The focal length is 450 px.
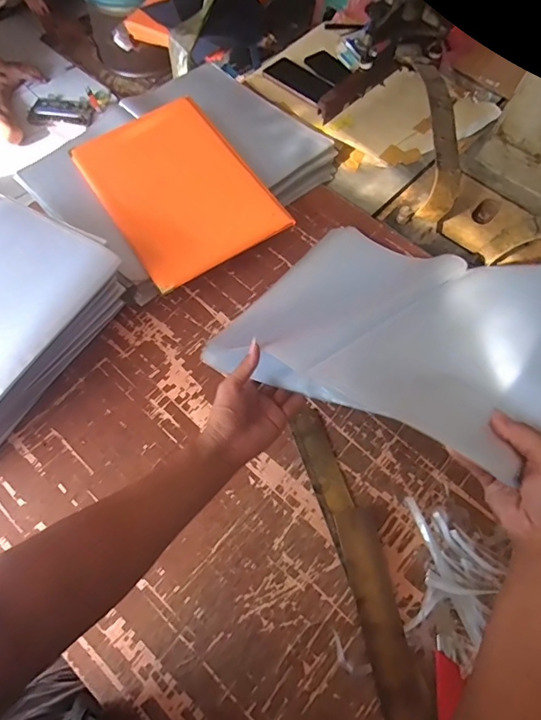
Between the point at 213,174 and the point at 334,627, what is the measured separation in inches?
27.50

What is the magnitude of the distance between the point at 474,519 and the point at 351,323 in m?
0.303

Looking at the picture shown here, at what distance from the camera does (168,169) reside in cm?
76.3

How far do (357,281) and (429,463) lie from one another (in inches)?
10.83

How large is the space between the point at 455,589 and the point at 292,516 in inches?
8.35

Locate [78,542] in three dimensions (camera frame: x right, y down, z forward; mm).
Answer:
(-166, 158, 388)

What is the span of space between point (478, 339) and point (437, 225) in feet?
1.275

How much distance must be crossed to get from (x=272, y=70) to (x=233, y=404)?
854mm

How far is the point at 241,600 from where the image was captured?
553 mm

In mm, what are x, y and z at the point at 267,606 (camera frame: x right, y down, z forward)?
(-4, 304, 551)

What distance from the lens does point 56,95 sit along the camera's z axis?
234.4 centimetres

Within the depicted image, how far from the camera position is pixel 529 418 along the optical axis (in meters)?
0.410

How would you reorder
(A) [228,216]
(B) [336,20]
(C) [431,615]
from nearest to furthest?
(C) [431,615] → (A) [228,216] → (B) [336,20]

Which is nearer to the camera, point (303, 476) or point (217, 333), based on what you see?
point (303, 476)

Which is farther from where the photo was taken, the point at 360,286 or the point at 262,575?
the point at 360,286

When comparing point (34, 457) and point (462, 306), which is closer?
point (462, 306)

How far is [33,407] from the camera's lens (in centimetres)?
65.0

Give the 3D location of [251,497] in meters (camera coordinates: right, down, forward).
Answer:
(-0.025, 0.186, 0.602)

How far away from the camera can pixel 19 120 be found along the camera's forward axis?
2225mm

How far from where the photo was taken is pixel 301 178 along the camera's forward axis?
0.816m

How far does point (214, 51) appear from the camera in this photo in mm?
1761

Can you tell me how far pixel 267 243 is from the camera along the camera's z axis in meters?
0.779

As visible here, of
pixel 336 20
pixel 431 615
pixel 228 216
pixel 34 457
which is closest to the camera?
pixel 431 615
